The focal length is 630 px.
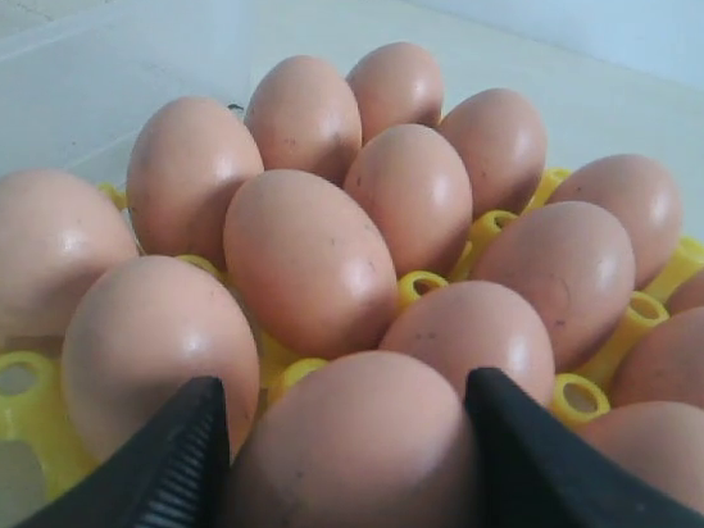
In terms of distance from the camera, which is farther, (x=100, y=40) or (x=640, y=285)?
(x=100, y=40)

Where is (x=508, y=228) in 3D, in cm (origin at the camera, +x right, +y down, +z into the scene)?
(4.5, -1.0, 18.2)

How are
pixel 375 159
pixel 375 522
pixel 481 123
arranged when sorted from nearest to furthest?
1. pixel 375 522
2. pixel 375 159
3. pixel 481 123

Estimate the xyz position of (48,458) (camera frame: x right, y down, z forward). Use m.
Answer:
(-0.063, 0.040, 0.131)

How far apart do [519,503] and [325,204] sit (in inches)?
3.35

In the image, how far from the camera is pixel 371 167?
0.18 metres

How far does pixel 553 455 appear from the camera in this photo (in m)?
0.09

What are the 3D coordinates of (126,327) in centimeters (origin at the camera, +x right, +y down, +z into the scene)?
(-4.3, 1.2, 11.9)

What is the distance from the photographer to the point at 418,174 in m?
0.18

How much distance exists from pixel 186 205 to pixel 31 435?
0.216 ft

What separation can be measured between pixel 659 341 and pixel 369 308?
0.07 metres

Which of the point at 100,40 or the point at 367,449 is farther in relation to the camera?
the point at 100,40

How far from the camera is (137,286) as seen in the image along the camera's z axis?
125 millimetres

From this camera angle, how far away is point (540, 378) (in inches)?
5.29

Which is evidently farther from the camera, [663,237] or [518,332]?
[663,237]

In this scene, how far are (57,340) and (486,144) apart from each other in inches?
5.57

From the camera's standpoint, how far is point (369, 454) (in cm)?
8.9

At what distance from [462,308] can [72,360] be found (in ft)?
0.26

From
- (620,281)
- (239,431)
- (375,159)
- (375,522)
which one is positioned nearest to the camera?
(375,522)

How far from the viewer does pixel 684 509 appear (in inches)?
2.91

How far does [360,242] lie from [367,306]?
0.02 m

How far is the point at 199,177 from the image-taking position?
0.17m

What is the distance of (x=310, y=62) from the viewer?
0.21m
